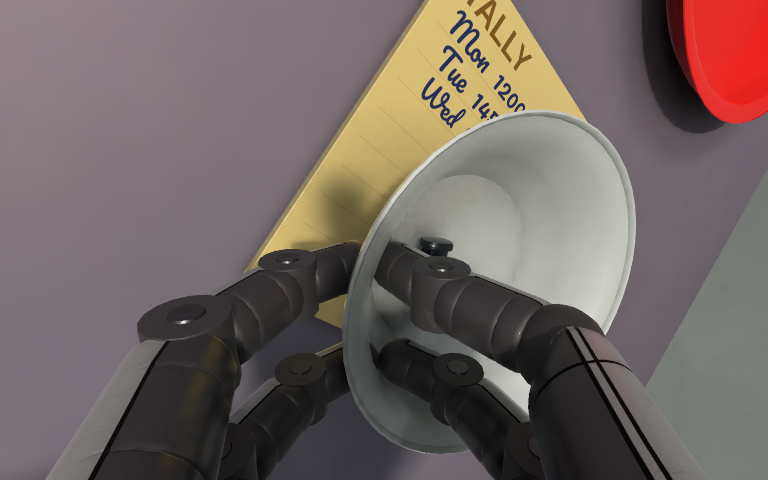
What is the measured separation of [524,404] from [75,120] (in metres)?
0.199

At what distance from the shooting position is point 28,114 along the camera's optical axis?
123 mm

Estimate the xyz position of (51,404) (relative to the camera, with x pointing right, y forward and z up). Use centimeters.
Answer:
(-13.1, 15.2, -6.5)

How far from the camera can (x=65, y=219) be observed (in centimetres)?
13.6

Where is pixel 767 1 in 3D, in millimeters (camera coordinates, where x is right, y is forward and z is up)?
(292, 295, 182)

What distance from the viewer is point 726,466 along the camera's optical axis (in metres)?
1.167

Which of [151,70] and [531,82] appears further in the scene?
[531,82]

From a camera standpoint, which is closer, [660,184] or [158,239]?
[158,239]

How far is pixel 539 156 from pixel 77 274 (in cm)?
17.5

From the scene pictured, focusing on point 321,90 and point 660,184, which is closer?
point 321,90

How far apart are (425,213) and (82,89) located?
0.125m

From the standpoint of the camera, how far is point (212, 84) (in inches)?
5.66

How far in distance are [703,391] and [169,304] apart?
5.489ft

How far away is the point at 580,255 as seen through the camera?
0.553ft

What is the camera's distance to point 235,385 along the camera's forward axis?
2.97 inches

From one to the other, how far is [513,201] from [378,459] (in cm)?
19.0

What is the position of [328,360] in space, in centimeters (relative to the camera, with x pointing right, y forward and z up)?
(-1.8, 12.5, -3.9)

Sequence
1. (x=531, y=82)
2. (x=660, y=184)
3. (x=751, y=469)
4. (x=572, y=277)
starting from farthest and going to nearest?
1. (x=751, y=469)
2. (x=660, y=184)
3. (x=531, y=82)
4. (x=572, y=277)

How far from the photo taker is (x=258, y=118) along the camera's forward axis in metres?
0.155

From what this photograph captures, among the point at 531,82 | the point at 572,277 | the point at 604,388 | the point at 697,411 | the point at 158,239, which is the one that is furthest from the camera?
the point at 697,411

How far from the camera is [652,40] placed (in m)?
0.251

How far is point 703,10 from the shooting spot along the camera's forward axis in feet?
0.859

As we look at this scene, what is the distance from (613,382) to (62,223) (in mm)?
169
